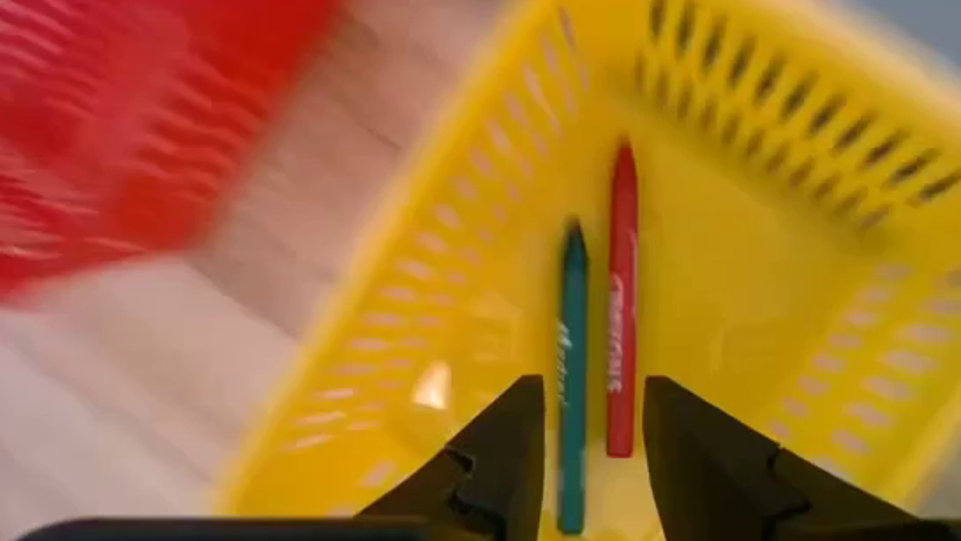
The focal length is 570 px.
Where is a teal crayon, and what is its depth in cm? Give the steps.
Pixel: (575, 259)
Endpoints: (569, 534), (574, 221)
Size in the image = √((574 - 569)² + (534 - 221)²) = 313 px
Real size ≈ 9.1 cm
Distance from the camera = focal length × real size / size in the image = 570 × 9.1 / 313 = 16.6 cm
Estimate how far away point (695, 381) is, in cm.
16.6
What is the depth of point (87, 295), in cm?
18.7
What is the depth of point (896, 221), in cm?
14.0
